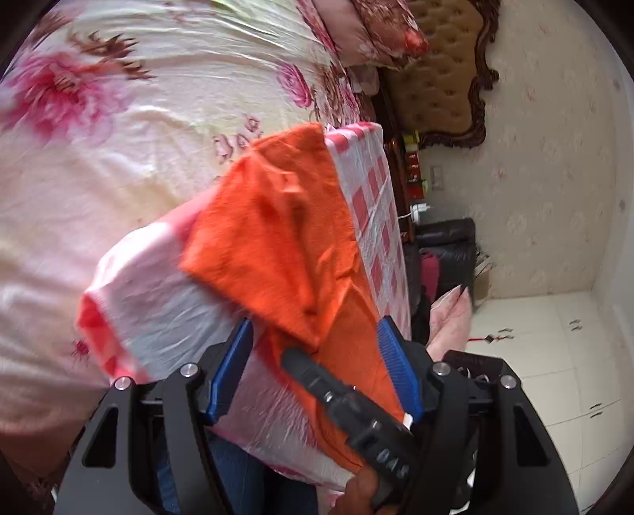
hey which is further back, the black sofa seen at (447,246) or the floral bedsheet seen at (138,118)
1: the floral bedsheet
2: the black sofa
2
If I'm looking through this camera, how far away is the surface at (297,62)?
1: 436 millimetres
2: 691 millimetres
3: 1095 millimetres
4: 1734 millimetres
1
Depth estimate for the surface at (516,318), please.
1: 703 millimetres
2: 335 millimetres
3: 159 millimetres
4: 1479 millimetres
4
Work out whether the surface at (388,304) or the surface at (408,205) is the more distant one.
1: the surface at (408,205)
2: the surface at (388,304)
1
please estimate depth for the padded headboard seen at (443,79)
1: 972 millimetres
2: 3625 millimetres
3: 1877 millimetres
4: 504 millimetres
1
Looking at this photo, is the surface at (285,109) or the surface at (192,124) farther from where the picture was taken?
1: the surface at (192,124)
2: the surface at (285,109)
2
